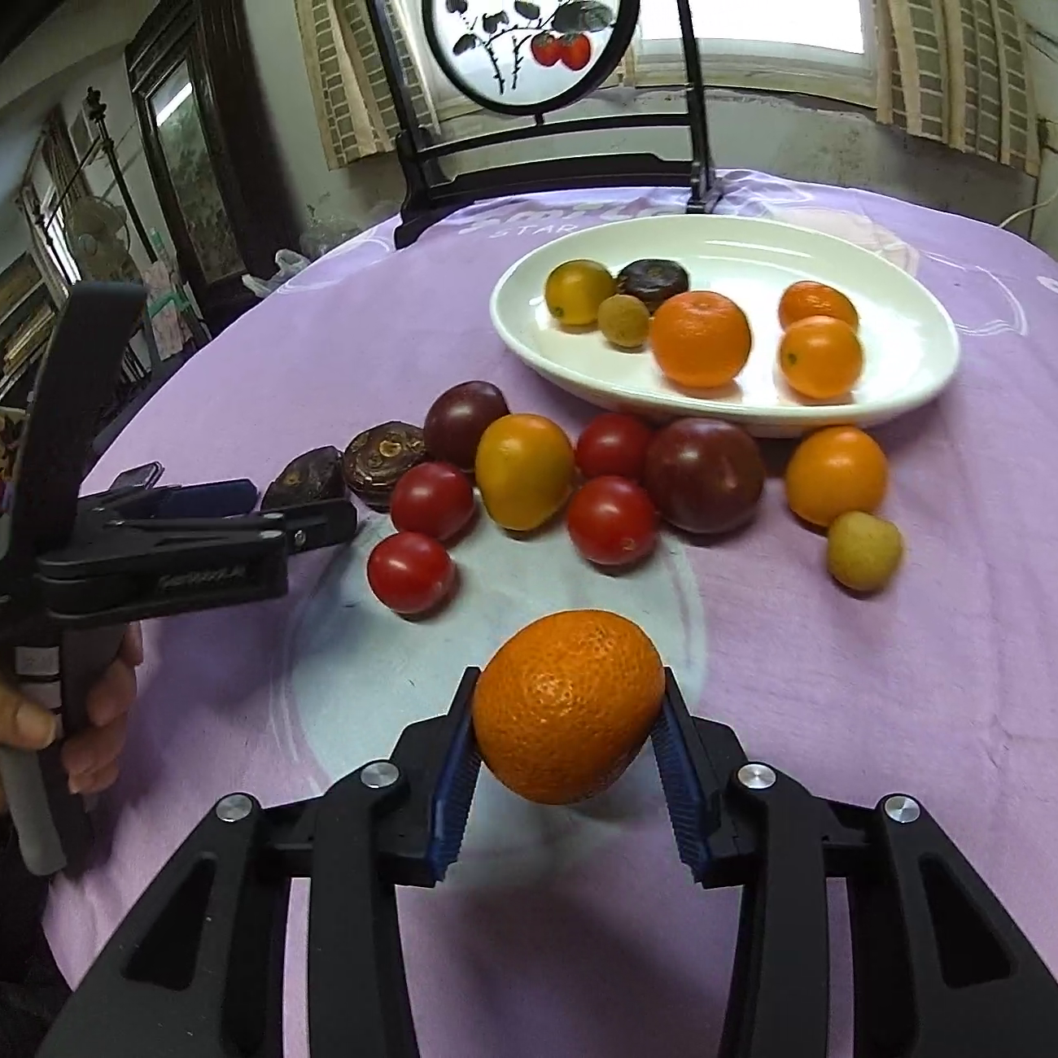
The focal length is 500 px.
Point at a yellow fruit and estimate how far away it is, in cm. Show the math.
Location: (524, 453)
Opposite edges: (524, 414), (524, 531)
Span in the image = 531 - 414 = 117 px
Physical span ~ 4.1 cm
Depth = focal length * physical span / span in the image = 500 * 4.1 / 117 = 17.5 cm
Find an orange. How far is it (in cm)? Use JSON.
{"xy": [569, 696], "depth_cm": 9.1}
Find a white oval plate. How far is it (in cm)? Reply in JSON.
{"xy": [745, 259], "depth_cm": 28.9}
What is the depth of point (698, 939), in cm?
9.6
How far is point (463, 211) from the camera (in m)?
0.523
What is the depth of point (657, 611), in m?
0.159
